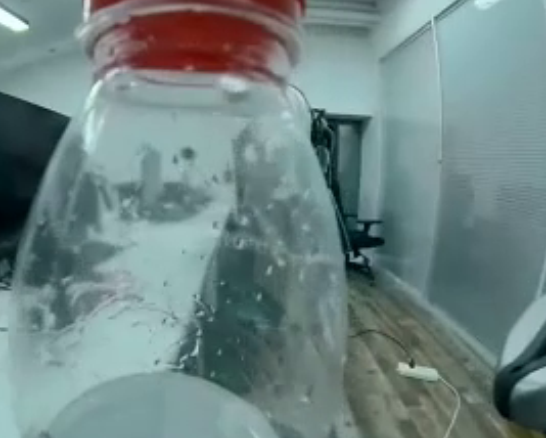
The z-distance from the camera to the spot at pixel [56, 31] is 10.5ft.
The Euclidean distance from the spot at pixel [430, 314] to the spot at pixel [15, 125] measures 9.8ft.
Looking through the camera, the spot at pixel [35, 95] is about 10.6ft away.
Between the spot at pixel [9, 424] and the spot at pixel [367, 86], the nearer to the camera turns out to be the spot at pixel [9, 424].
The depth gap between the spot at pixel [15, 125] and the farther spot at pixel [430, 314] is 6.7ft.
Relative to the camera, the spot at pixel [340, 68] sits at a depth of 12.9ft.
